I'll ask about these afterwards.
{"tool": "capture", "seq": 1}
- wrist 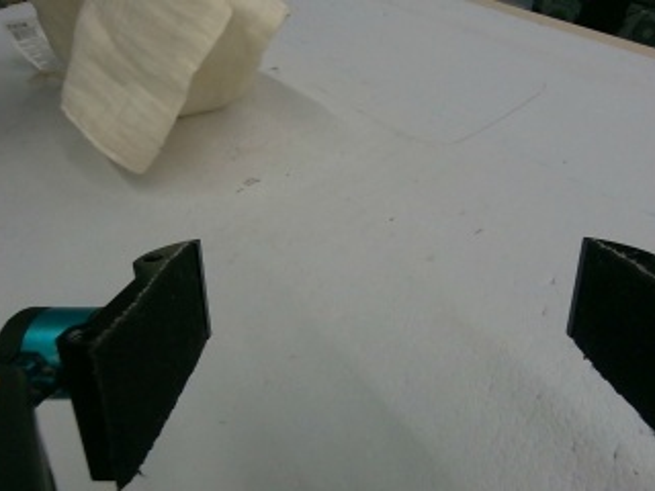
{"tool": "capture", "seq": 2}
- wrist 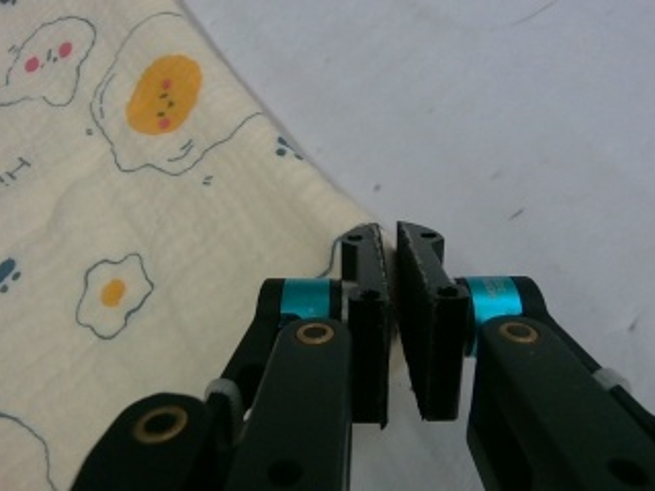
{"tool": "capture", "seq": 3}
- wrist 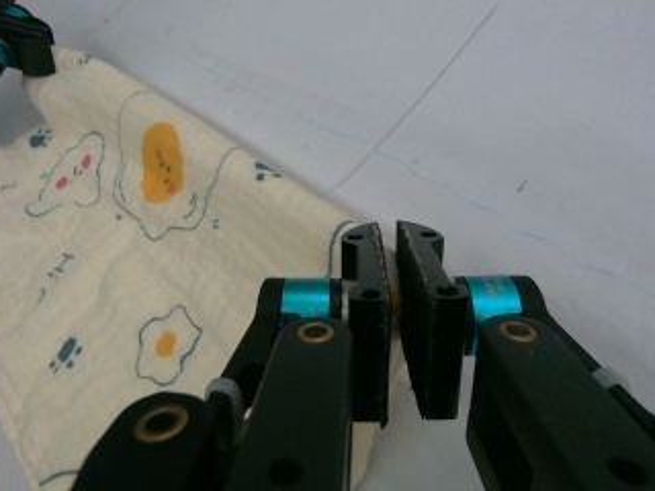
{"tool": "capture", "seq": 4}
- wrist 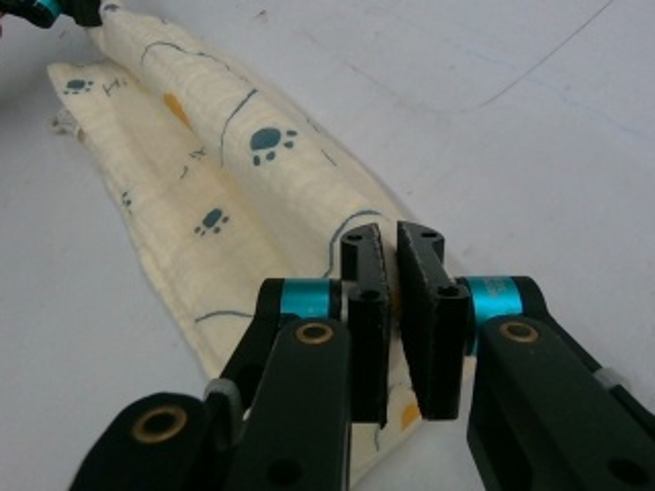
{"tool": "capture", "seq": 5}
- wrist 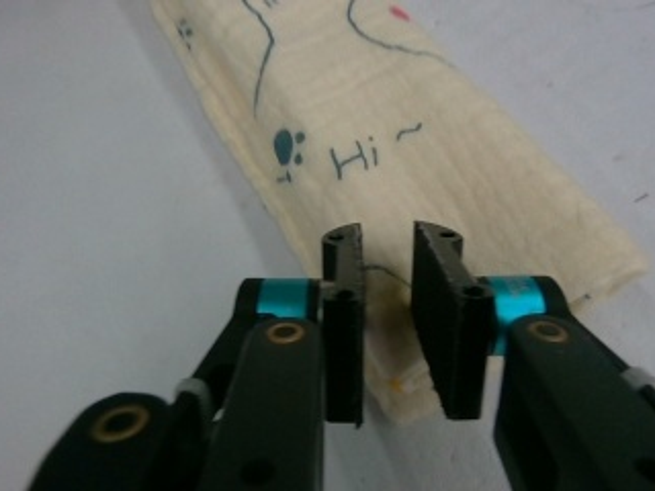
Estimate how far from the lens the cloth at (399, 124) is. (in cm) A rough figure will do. roughly 14 cm
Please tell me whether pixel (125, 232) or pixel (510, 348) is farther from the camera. pixel (125, 232)
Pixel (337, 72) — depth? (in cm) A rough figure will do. roughly 15 cm
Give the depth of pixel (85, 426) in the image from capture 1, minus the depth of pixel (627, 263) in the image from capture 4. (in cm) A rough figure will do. -7 cm
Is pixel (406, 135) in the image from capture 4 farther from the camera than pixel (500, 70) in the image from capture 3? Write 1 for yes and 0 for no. 1
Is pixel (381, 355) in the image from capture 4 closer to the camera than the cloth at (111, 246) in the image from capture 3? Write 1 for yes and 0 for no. 1
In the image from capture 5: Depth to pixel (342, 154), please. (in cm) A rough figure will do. roughly 13 cm
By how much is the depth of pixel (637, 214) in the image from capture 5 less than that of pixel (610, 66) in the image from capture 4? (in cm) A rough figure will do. 4 cm
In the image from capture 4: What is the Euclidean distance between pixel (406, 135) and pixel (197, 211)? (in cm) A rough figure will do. roughly 10 cm
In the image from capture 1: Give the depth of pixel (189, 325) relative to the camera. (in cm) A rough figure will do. roughly 9 cm
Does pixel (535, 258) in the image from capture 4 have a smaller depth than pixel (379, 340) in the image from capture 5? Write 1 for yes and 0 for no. 0
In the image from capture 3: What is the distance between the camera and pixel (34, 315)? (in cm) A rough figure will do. roughly 20 cm
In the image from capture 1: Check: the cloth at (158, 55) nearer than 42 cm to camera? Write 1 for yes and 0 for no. 1
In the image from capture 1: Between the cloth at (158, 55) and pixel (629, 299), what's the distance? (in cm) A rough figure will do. roughly 23 cm
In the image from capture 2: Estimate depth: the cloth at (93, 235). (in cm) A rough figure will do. roughly 17 cm
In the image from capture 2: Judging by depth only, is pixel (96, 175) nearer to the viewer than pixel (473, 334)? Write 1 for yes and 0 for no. 0
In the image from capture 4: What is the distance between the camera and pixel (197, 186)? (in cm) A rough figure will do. roughly 22 cm
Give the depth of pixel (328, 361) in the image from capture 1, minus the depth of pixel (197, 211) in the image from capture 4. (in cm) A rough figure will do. -3 cm
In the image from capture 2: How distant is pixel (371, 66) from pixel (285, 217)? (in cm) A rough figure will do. roughly 7 cm
